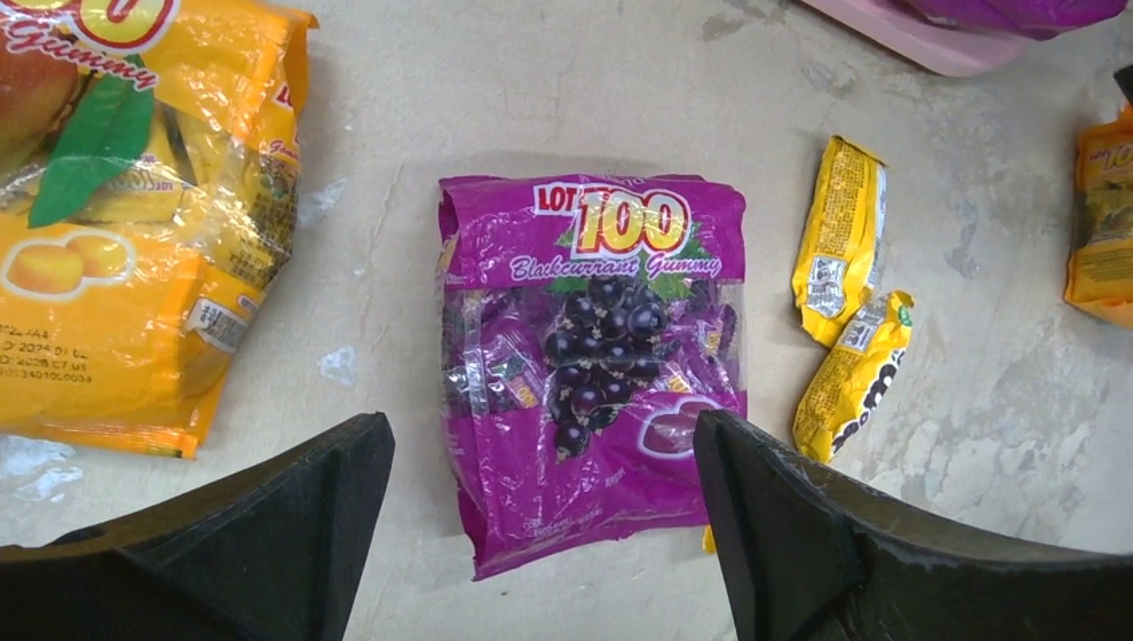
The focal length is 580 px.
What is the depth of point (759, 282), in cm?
33.9
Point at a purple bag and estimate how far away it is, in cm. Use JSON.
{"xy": [592, 270], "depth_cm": 23.3}
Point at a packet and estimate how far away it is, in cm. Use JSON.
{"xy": [839, 253], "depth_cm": 34.0}
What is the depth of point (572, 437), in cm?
22.5
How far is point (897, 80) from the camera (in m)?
0.386
